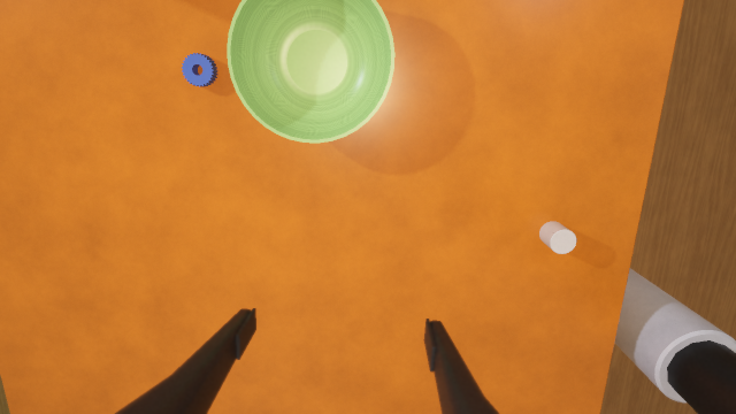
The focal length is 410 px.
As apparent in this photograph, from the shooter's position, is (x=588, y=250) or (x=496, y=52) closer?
(x=496, y=52)

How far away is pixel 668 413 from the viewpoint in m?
1.379

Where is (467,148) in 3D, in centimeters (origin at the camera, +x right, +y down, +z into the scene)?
(9.6, -5.6, 39.4)

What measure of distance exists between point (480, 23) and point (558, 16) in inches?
2.70

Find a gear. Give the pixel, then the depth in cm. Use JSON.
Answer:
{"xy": [193, 66], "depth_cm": 36.9}

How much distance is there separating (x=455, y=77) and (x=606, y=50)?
13.6cm

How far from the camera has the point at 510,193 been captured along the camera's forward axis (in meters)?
0.404

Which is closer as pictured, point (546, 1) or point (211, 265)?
point (546, 1)

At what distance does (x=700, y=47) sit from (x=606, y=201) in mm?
1020

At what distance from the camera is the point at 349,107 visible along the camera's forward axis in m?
0.373

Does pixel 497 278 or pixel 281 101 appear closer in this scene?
pixel 281 101

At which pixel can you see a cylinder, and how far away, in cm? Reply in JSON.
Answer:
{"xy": [558, 237], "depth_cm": 38.6}

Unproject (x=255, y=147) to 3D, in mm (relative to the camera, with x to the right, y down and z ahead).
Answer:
(-109, -58, 398)

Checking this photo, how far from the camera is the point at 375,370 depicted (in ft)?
1.513

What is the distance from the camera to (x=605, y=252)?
0.418m

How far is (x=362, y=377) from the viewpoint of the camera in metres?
0.464

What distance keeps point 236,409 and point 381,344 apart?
19.1 cm

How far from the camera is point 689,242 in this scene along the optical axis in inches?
48.02

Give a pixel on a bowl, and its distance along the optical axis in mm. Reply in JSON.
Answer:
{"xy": [311, 64], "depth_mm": 373}

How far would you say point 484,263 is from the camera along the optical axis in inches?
16.71
